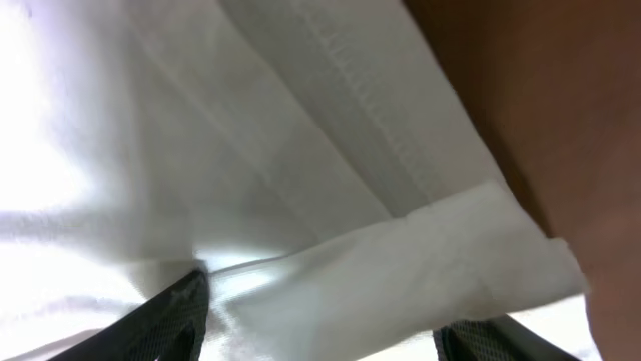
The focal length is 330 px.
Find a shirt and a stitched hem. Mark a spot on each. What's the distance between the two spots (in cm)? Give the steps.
Shirt: pixel (150, 119), depth ≈ 7.6 cm
Stitched hem: pixel (383, 129), depth ≈ 7.7 cm
Gap in the image plane ≈ 5.5 cm
Depth gap = 7.7 - 7.6 = 0.1 cm
Distance = √(gap in the image plane² + depth gap²) = √(5.5² + 0.1²) = 5.5 cm
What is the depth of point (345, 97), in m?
0.074
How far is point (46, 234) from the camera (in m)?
0.088
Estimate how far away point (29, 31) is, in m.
0.068
